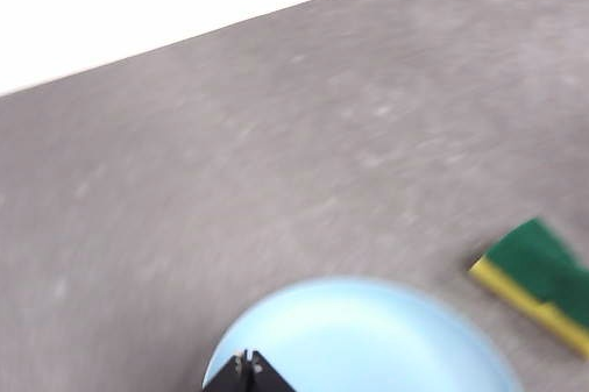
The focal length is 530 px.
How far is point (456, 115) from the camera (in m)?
0.59
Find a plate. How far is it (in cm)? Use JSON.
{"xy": [395, 390], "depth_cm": 37.0}
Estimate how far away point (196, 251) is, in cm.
47.3
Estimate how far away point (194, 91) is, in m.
0.65
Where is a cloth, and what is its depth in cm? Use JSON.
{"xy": [547, 285], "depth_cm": 40.4}
